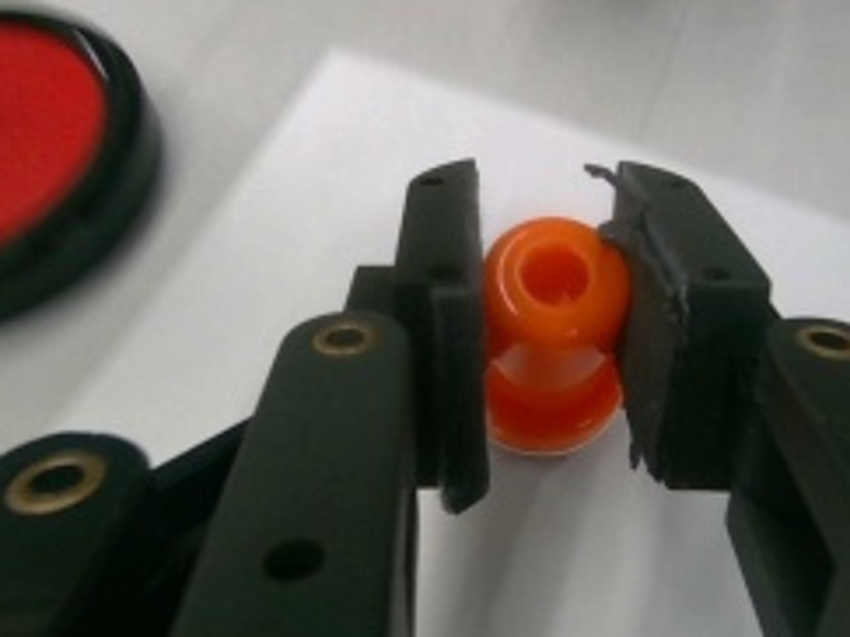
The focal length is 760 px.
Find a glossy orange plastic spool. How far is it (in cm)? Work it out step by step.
Pixel: (557, 292)
Endpoints: (556, 218), (556, 453)
Apparent size = 453 - 218 = 235 px
Actual size: about 3.4 cm
Depth = focal length * actual size / apparent size = 760 * 3.4 / 235 = 11.0 cm
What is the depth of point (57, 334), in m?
0.126
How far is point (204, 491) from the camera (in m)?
0.069
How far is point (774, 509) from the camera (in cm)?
7.5
